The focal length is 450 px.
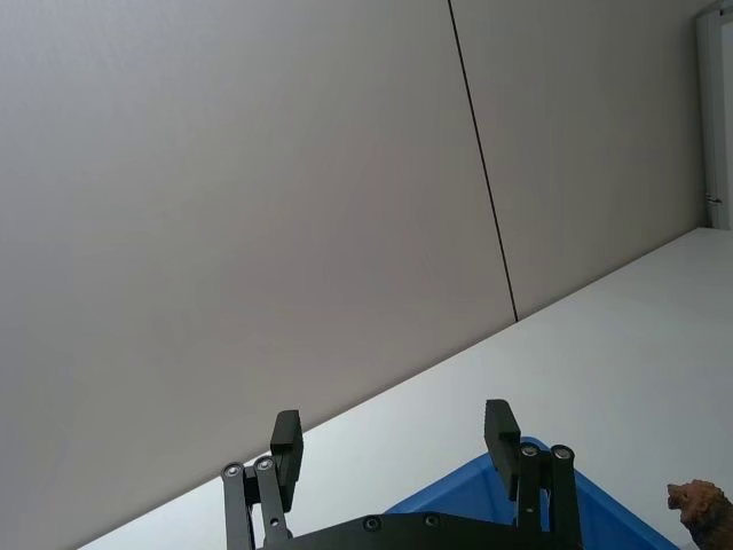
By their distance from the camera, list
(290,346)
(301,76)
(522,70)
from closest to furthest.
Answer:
(301,76), (290,346), (522,70)

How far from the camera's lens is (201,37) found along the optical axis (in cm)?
46.0

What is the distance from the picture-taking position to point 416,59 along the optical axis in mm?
555

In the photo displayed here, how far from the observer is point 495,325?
67.1 centimetres

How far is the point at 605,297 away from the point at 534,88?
0.33 meters

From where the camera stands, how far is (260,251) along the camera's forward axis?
519 millimetres

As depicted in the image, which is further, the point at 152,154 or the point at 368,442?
the point at 368,442

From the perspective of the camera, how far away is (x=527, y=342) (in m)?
0.63

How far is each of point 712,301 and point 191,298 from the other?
67.0cm

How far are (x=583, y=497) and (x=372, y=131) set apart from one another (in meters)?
0.43

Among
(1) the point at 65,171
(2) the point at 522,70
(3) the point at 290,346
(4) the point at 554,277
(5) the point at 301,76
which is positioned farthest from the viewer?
(4) the point at 554,277

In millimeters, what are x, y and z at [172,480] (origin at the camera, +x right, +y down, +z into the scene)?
(-228, 247, 520)

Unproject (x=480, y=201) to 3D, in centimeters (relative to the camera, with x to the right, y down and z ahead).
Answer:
(15.5, -9.3, 62.4)

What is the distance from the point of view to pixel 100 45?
42.8 cm

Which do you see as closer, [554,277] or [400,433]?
[400,433]

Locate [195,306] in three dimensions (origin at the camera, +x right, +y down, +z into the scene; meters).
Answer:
(-0.193, 0.043, 0.501)

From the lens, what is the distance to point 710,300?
1.996 ft

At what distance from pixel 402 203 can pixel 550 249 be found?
10.44 inches

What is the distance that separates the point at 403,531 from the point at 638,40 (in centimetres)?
81.0

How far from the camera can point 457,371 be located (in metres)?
0.61

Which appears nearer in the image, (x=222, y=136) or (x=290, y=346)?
(x=222, y=136)

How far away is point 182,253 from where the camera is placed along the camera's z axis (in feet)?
1.60

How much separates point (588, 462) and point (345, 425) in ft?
0.91
